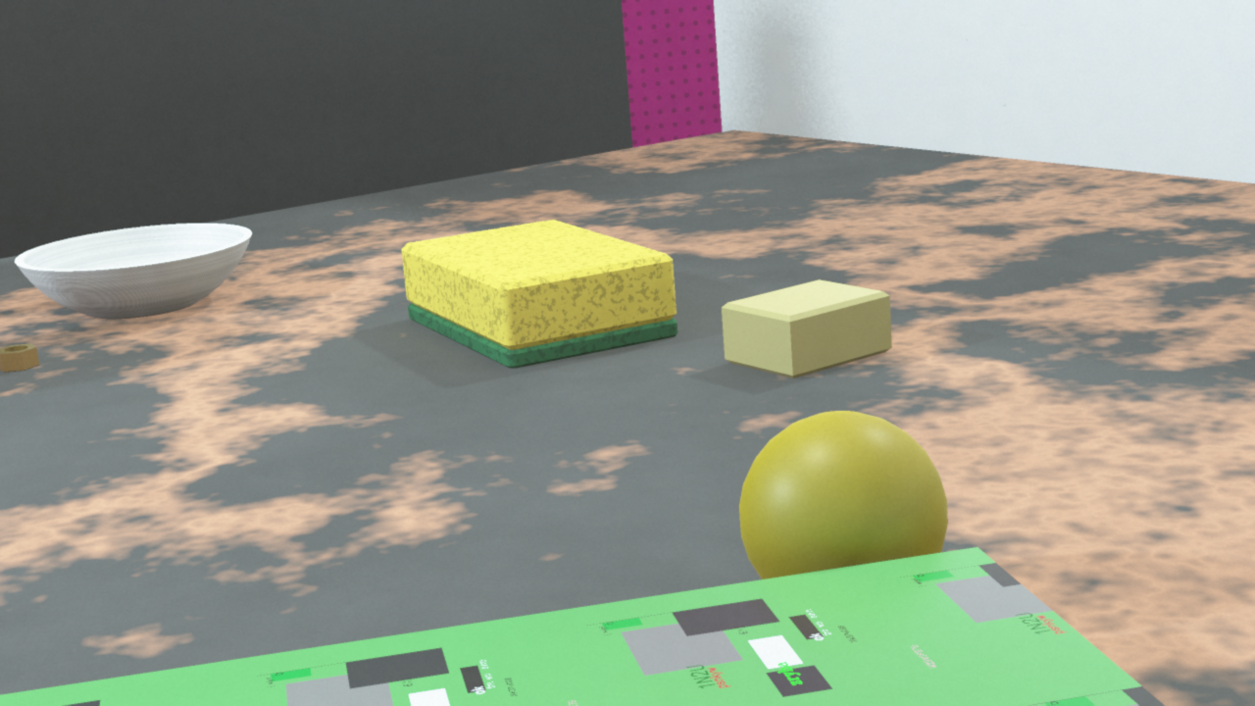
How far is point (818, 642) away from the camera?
33.1 centimetres

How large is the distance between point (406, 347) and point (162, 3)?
1.593 ft

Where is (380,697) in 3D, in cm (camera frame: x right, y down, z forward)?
(-4.2, 5.9, 32.3)

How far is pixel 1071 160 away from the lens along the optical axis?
3.009 ft

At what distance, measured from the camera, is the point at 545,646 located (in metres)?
0.339

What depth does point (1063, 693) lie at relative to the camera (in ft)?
0.996

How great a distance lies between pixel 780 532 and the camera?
1.229ft

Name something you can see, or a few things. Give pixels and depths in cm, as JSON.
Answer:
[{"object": "ball", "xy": [840, 497], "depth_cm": 37.0}, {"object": "sponge", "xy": [540, 291], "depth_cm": 61.4}]

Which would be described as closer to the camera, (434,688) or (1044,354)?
(434,688)

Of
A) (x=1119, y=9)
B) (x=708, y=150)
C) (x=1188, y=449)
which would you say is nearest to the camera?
(x=1188, y=449)

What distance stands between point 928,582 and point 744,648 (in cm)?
4.4

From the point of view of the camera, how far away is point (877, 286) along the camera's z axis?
69.1cm

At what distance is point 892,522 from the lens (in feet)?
1.216

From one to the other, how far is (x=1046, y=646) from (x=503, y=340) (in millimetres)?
318

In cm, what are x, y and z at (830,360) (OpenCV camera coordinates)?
(6.3, 0.2, 58.4)

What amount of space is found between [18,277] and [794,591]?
0.580 metres

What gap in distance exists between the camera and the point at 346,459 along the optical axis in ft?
1.744

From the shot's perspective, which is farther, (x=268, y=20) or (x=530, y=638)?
(x=268, y=20)
